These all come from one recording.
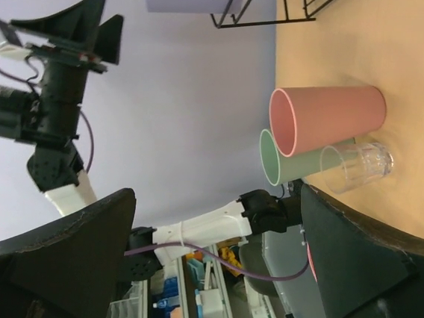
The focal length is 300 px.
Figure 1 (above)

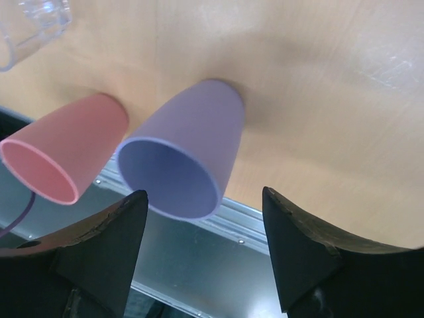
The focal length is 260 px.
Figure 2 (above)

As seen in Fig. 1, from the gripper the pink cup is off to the right.
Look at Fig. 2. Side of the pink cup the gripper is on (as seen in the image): right
